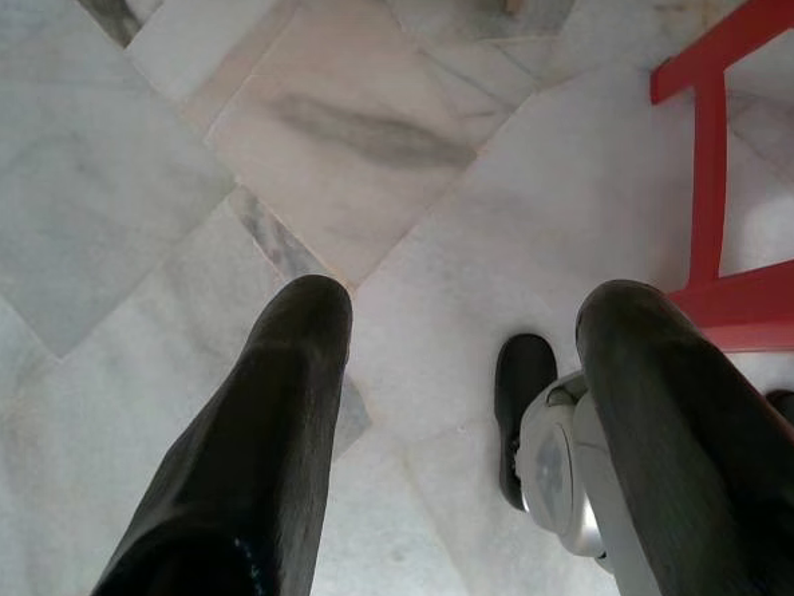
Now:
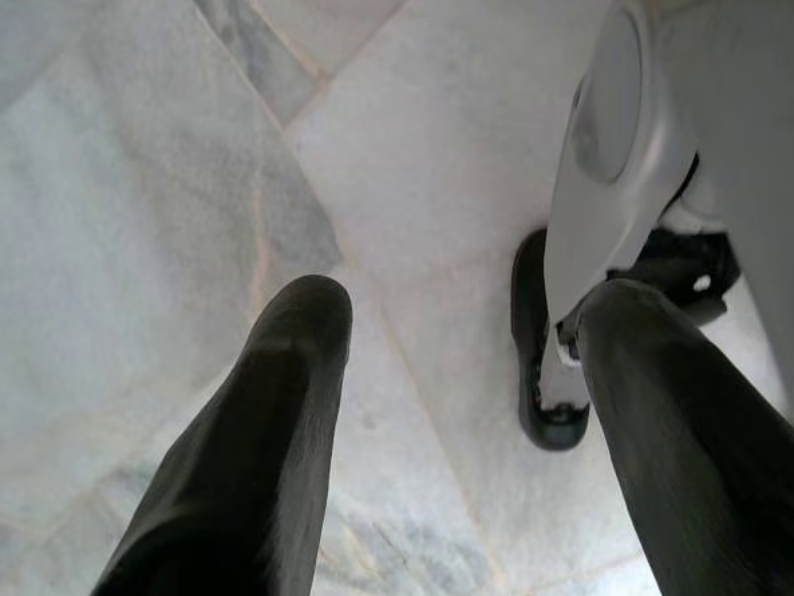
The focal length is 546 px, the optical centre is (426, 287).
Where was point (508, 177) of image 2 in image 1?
[495, 354]
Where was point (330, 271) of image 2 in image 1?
[360, 435]
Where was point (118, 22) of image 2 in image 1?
[193, 250]
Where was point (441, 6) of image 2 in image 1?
[437, 231]
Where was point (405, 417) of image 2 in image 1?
[426, 549]
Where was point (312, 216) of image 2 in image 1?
[346, 391]
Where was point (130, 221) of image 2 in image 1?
[200, 401]
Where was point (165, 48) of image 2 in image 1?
[229, 268]
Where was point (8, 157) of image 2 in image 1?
[104, 354]
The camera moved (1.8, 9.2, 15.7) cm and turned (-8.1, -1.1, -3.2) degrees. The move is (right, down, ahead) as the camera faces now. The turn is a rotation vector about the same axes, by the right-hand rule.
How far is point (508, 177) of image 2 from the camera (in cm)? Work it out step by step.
In image 1: (495, 354)
Lens distortion: small
Corrected for the turn = (495, 354) rotated by (8.1, 1.1, 3.2) degrees = (503, 281)
Parallax in y = 281 - 177 = 104 px
Pixels from centre = 281 - 287 = -6 px
Depth = (focal length * move down - pixels from centre * move ahead) / parallax = (546 * 9.2 - (-6) * 15.7) / 104 = (5023.2 - (-94.2)) / 104 = 5117.4 / 104 = 49.2 cm
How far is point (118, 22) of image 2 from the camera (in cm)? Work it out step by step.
In image 1: (193, 250)
Lens distortion: small
Corrected for the turn = (193, 250) rotated by (8.1, 1.1, 3.2) degrees = (205, 159)
Parallax in y = 159 - 22 = 137 px
Pixels from centre = 159 - 287 = -128 px
Depth = (focal length * move down - pixels from centre * move ahead) / parallax = (546 * 9.2 - (-128) * 15.7) / 137 = (5023.2 - (-2009.6)) / 137 = 7032.8 / 137 = 51.3 cm
